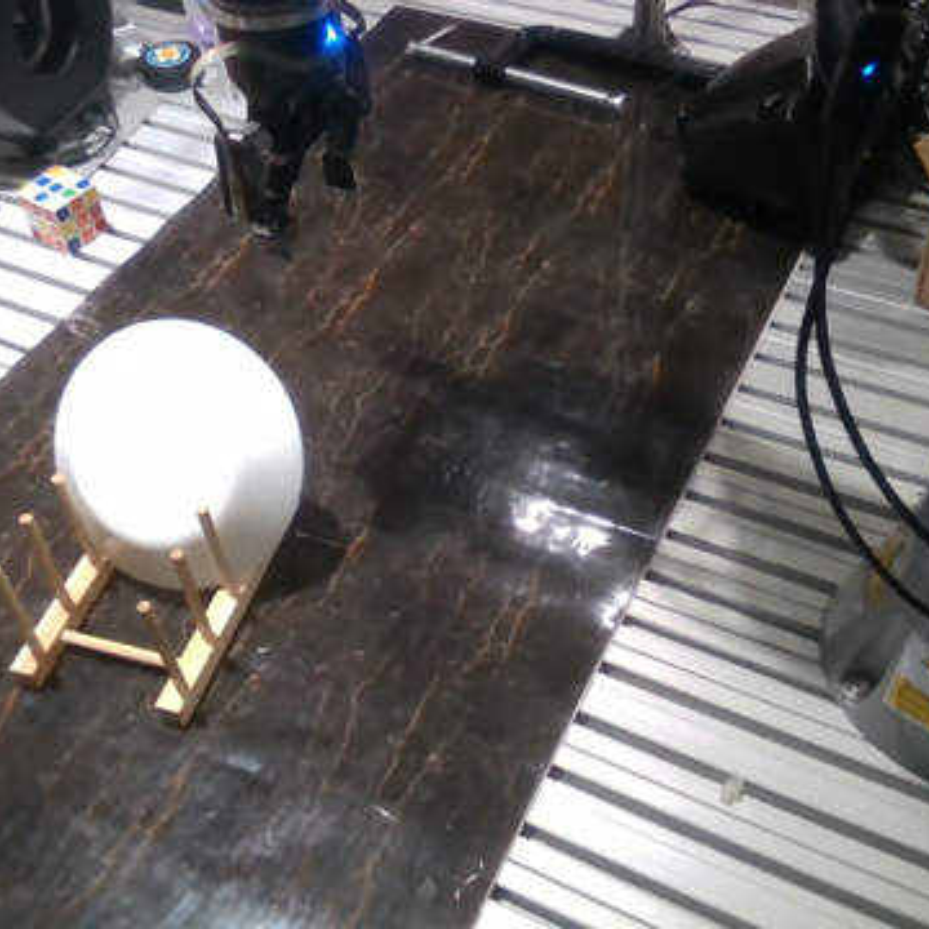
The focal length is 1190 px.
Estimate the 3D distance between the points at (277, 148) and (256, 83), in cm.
4.7
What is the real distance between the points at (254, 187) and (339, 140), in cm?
11.8
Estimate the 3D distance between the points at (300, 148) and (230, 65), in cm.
6.6
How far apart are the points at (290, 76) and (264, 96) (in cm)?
2.3
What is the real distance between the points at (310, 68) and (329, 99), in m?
0.053
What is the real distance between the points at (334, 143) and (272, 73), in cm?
12.5
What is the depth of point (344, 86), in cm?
81.2
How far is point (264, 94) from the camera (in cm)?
71.8
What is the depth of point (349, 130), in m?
0.813
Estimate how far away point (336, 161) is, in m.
0.840
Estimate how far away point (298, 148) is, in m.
0.752
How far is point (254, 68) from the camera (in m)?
0.707
